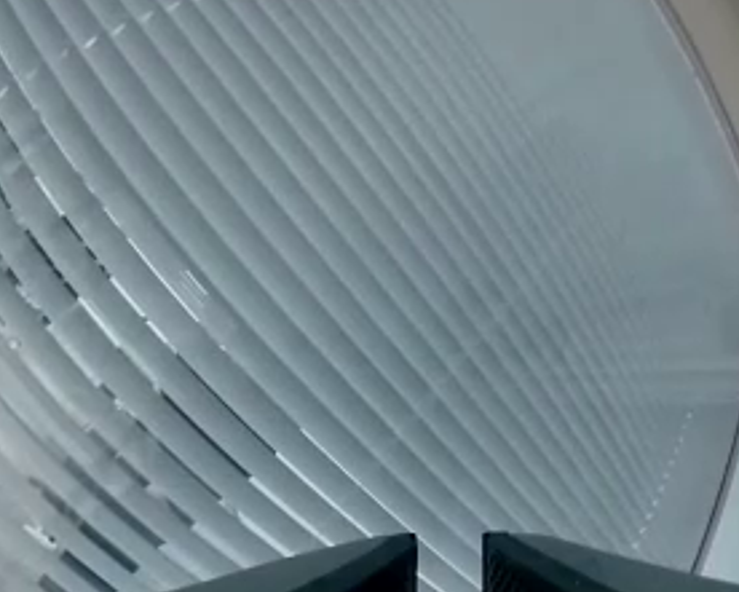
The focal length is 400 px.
> Quick one: depth of pixel (432, 317)?
[A] 56.6 centimetres
[B] 111.1 centimetres
[C] 28.8 centimetres
[C] 28.8 centimetres
> depth of pixel (598, 14)
[A] 85.8 centimetres
[B] 49.9 centimetres
[B] 49.9 centimetres
> Pixel (536, 464) to pixel (220, 360), how far?
[A] 9.4 centimetres
[B] 15.8 centimetres
[C] 5.6 centimetres
[D] 26.4 centimetres
[D] 26.4 centimetres
> Pixel (255, 210) is how far from pixel (614, 496)?
[A] 79.8 centimetres
[B] 43.4 centimetres
[B] 43.4 centimetres
